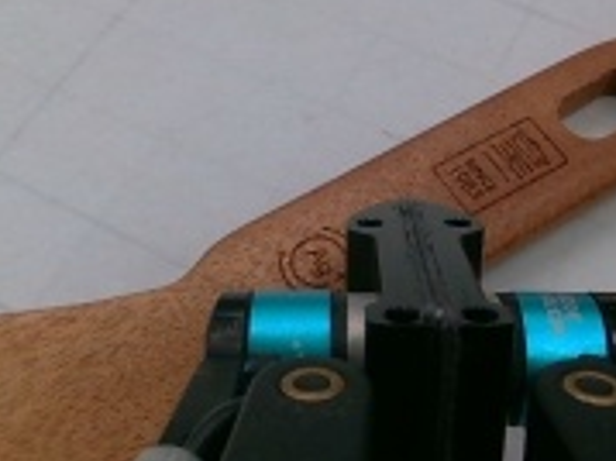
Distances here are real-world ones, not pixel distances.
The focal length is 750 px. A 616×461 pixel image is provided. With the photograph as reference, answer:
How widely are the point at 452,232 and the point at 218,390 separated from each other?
0.111 ft

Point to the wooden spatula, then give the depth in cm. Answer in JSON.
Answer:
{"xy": [32, 369], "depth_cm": 10.4}

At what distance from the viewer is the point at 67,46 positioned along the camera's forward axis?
0.14m

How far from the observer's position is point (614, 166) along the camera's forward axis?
4.79 inches

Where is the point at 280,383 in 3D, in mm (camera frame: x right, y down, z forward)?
(-2, 14, 68)

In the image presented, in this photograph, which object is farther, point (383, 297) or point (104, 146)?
point (104, 146)

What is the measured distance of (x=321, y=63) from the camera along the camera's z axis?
5.56 inches

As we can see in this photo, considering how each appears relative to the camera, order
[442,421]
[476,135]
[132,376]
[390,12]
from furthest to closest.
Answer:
[390,12] > [476,135] > [132,376] > [442,421]

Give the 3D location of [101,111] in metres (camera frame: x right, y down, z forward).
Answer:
(-0.038, -0.022, 0.138)

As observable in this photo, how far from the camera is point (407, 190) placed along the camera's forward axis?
0.351ft

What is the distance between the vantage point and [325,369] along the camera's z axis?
0.07 m

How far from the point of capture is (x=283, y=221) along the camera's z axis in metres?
0.10

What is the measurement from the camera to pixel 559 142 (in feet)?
0.41

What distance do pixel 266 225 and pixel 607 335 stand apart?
0.05 meters

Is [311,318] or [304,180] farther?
[304,180]

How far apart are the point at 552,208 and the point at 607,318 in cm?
4.2

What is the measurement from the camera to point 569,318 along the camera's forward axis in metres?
0.08

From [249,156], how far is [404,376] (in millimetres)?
68
